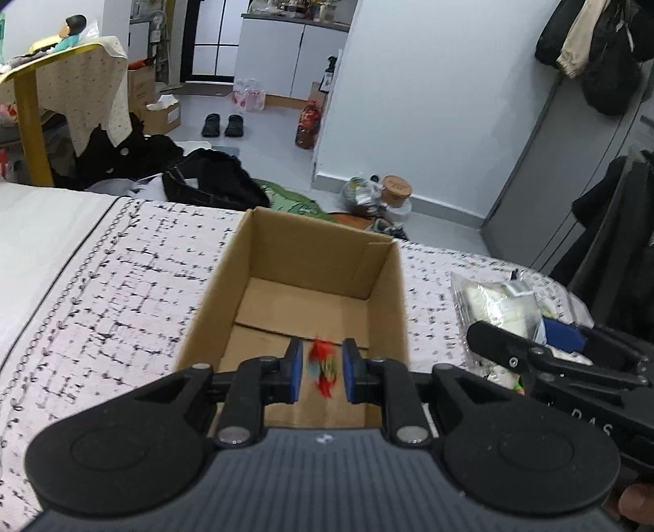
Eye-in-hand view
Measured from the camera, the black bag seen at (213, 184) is 93.6 cm away.
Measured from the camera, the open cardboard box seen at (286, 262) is 33.4 cm away.
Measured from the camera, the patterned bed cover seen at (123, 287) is 30.7 cm away.
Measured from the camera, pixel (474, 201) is 139.9 cm away.
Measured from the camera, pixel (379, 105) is 112.2 cm away.
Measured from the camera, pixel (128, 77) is 114.2 cm away.
